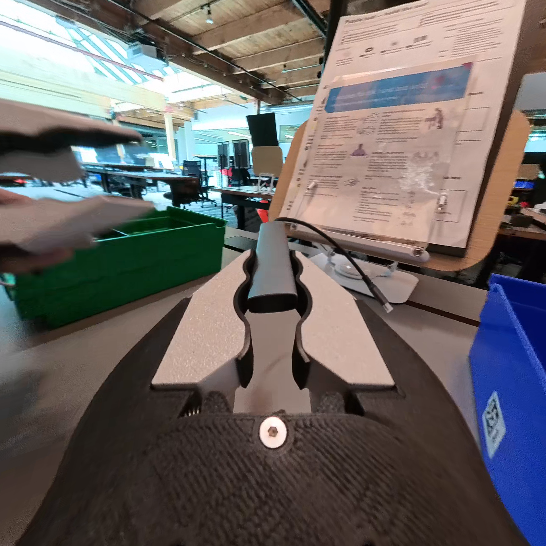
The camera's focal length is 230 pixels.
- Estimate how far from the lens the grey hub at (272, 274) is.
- 11.1 centimeters
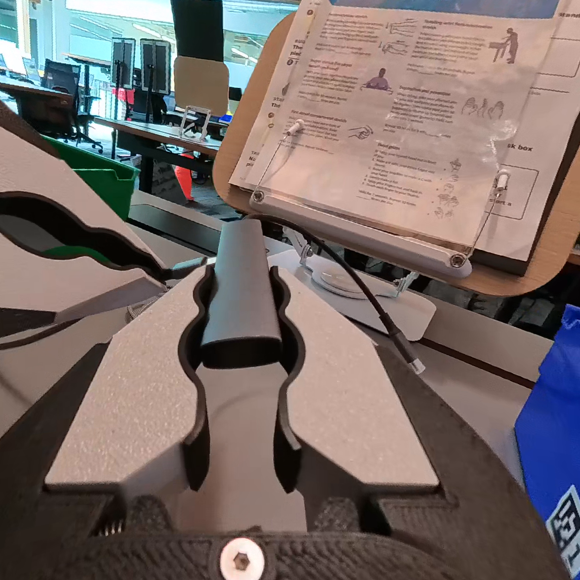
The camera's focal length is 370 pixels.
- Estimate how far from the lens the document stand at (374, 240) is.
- 34.9 centimeters
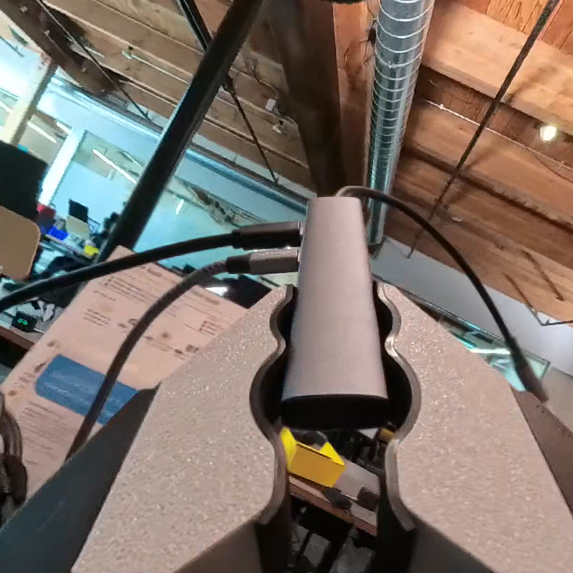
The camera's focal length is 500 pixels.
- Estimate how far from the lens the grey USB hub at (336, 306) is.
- 12.0 centimeters
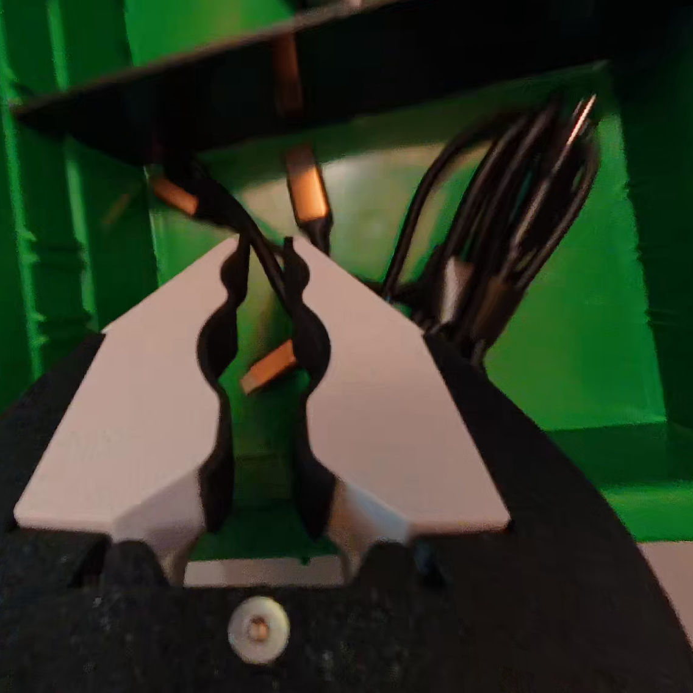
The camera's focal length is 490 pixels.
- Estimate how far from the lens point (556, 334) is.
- 20.0 centimeters
